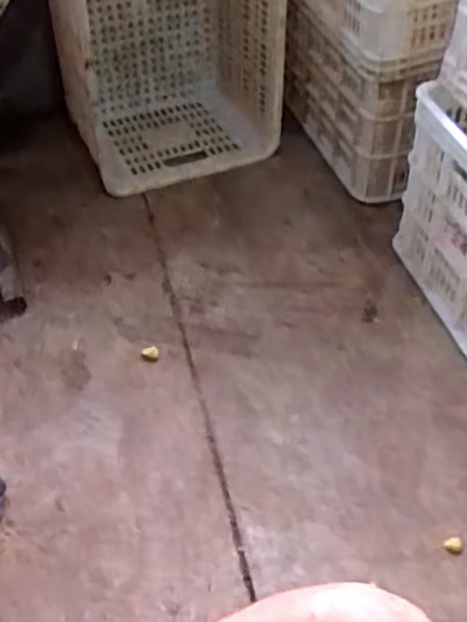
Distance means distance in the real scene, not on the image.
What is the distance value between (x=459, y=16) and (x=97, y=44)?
760 mm

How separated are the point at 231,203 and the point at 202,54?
0.41 metres

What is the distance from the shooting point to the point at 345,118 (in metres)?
1.32

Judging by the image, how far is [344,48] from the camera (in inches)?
47.82

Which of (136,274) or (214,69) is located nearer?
(136,274)

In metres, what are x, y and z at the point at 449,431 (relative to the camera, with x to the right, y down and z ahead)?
(0.278, 0.154, 0.988)

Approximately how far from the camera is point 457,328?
42.94 inches

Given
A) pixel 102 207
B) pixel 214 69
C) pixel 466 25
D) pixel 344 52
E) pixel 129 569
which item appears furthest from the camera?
pixel 214 69

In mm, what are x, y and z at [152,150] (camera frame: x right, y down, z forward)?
(-161, -319, 1456)

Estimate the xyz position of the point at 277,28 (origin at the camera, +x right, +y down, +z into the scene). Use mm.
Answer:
(82, -523, 1349)

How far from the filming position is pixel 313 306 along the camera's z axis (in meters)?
1.16

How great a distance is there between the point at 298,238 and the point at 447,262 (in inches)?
10.84

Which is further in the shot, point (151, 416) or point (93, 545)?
point (151, 416)

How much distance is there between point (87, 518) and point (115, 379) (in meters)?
0.22

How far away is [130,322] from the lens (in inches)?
45.16

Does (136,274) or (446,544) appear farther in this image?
(136,274)

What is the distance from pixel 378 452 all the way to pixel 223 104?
0.88 metres

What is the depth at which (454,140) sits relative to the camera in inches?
40.12

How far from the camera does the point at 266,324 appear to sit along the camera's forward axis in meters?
1.14

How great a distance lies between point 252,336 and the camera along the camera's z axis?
44.44 inches

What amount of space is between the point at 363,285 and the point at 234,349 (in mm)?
220

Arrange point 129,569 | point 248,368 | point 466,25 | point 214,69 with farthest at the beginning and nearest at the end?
point 214,69, point 248,368, point 466,25, point 129,569

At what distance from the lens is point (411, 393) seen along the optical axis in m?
1.03
